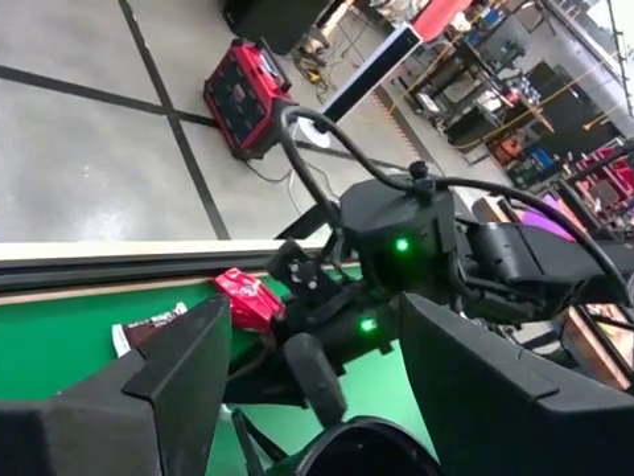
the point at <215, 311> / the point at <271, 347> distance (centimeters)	25
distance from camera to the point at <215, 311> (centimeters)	9
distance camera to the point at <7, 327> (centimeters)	28
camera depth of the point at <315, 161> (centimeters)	284
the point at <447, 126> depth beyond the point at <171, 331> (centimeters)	539
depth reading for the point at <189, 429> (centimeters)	7
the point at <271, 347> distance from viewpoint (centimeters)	33
